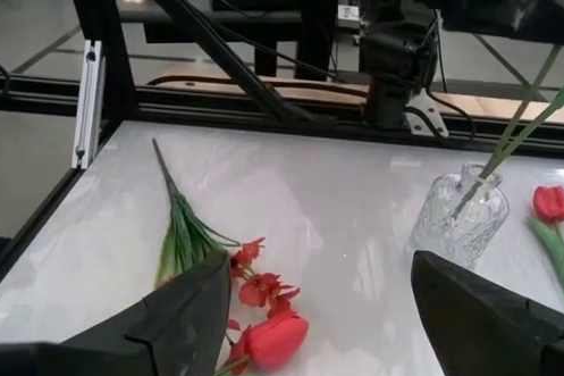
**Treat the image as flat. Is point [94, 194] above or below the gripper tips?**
Above

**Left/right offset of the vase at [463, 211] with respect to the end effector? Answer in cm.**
Right by 13 centimeters

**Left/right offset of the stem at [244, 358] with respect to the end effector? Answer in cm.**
Left by 4 centimeters

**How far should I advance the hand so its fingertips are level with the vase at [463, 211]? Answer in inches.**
7 inches

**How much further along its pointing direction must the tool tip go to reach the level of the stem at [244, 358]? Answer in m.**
0.11 meters

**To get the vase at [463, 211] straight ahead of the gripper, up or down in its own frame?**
Down

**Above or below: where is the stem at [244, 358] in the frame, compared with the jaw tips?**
Below

